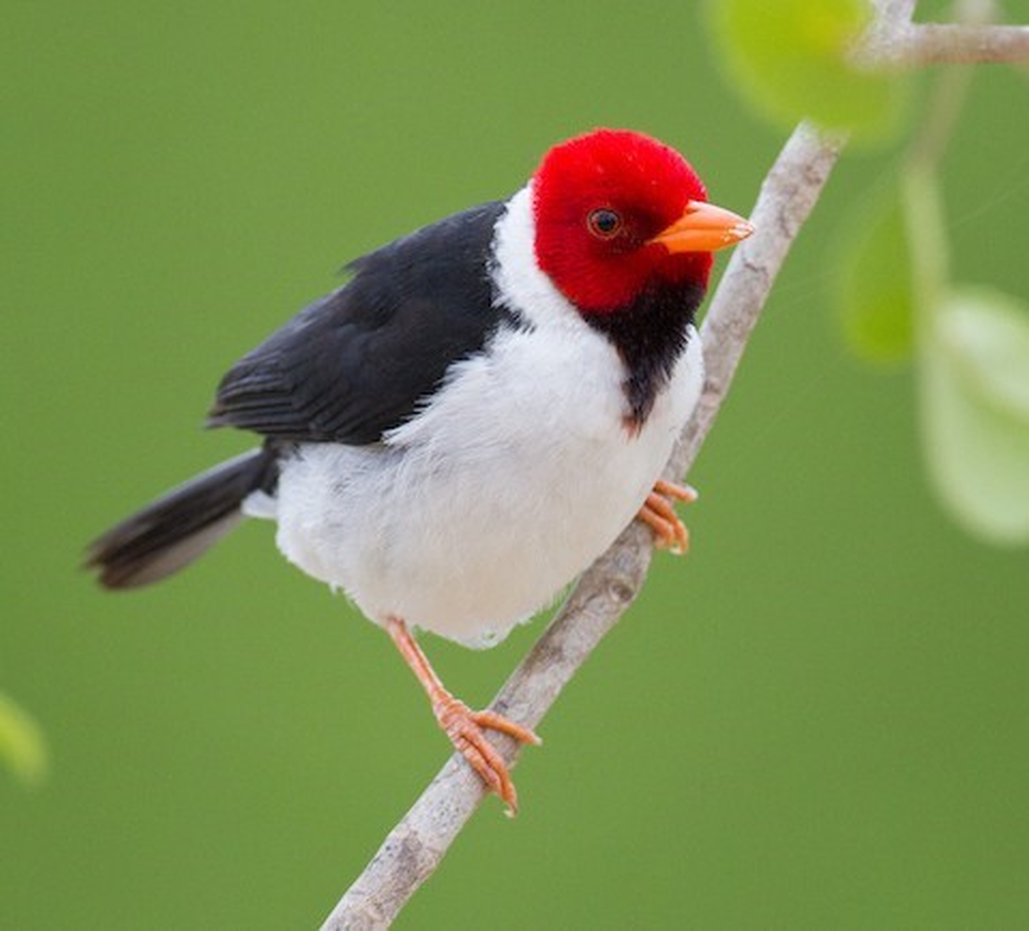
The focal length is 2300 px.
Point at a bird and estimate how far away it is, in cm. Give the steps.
Position in the image: (472, 412)
Opposite edges: (106, 586), (704, 200)
Apparent size = √((704 − 106)² + (586 − 200)²) = 712 px
Physical size ≈ 13.3 cm
Depth = focal length × physical size / apparent size = 2300 × 13.3 / 712 = 43.0 cm
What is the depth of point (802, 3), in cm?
19.9
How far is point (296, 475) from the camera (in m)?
0.483
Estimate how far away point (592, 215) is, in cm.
40.9
